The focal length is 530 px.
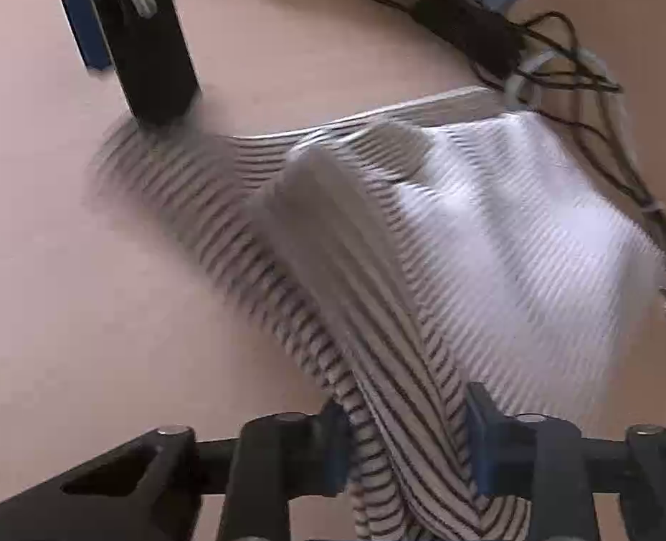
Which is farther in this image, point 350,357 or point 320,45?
point 320,45

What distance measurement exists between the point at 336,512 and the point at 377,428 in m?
0.054

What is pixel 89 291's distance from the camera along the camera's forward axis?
143mm

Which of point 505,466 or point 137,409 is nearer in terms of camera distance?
point 505,466

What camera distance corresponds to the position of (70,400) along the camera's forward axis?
124 millimetres

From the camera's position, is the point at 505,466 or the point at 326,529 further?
the point at 326,529

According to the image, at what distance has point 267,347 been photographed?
0.164 m

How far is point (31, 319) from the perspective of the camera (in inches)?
5.10

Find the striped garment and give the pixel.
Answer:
(458, 248)

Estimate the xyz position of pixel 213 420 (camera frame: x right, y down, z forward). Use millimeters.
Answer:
(-34, 41, 142)

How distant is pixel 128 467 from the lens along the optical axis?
0.260 ft

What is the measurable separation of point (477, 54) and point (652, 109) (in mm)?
162

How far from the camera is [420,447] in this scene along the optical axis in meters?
0.110

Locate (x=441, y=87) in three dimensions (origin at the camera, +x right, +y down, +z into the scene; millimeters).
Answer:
(71, -124, 342)

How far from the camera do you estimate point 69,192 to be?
0.156 meters

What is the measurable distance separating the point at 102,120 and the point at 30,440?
0.117m

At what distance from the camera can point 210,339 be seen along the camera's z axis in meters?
0.156

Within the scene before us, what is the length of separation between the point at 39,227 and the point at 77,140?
0.040 metres

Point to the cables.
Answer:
(573, 84)
